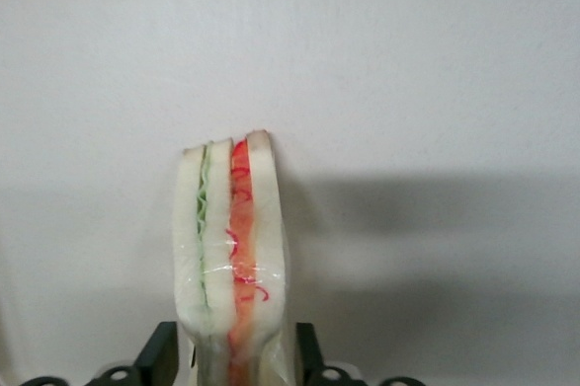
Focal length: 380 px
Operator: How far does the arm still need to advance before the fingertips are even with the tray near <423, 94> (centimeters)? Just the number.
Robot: 4.3
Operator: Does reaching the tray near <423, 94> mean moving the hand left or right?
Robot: right
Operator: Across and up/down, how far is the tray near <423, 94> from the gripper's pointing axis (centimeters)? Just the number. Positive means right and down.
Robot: (9.0, -10.8)
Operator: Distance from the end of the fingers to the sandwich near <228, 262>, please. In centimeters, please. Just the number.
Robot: 3.4
